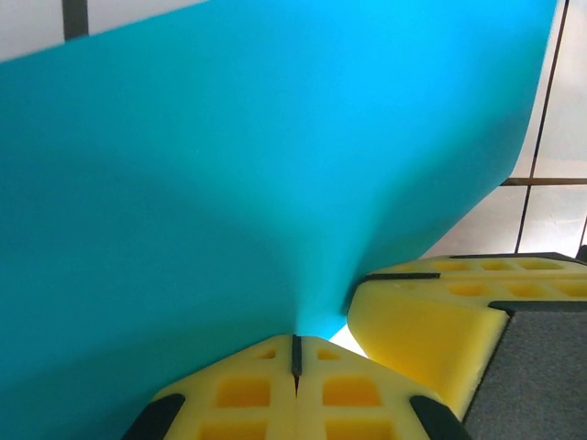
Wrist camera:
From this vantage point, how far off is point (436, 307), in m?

0.084 metres

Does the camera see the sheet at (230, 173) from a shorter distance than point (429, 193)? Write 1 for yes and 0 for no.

1

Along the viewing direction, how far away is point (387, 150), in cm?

10.9 centimetres

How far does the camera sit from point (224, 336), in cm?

8.1 centimetres

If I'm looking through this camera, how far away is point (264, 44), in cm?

7.3 centimetres

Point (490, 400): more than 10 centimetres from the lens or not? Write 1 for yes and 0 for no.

0

